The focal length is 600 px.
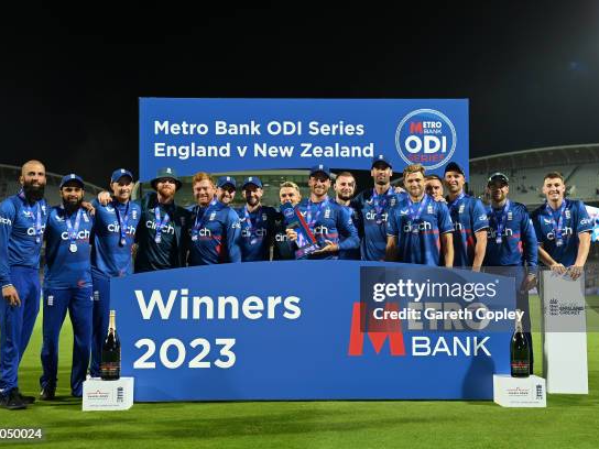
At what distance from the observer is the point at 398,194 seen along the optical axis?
7.14 metres

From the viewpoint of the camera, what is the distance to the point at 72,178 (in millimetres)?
6762

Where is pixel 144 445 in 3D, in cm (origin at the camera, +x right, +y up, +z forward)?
(-118, -168, 457)

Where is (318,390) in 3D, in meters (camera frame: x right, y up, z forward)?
(0.20, -1.75, 6.37)

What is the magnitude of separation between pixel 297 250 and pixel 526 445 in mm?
3354

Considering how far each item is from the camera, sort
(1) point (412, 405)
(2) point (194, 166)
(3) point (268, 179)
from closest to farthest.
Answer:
(1) point (412, 405)
(2) point (194, 166)
(3) point (268, 179)

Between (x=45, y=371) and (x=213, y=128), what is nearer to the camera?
(x=45, y=371)

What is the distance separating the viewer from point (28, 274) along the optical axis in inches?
256

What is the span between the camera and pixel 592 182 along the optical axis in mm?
64687

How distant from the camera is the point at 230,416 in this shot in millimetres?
5606

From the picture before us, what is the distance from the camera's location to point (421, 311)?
21.1 feet

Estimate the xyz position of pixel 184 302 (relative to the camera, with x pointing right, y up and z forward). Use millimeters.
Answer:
(-1224, -825, 6402)

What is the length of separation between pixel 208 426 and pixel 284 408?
964 millimetres

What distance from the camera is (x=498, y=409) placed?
5930 millimetres

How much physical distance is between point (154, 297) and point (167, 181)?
1.52 metres

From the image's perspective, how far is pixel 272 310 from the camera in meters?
6.42

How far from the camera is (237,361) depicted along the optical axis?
251 inches

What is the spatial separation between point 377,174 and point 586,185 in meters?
64.7

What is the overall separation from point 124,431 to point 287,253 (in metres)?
2.92

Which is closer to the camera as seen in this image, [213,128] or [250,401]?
[250,401]

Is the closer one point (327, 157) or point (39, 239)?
point (39, 239)

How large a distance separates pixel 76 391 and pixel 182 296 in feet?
5.80

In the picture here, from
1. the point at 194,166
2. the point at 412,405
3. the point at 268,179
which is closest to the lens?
the point at 412,405
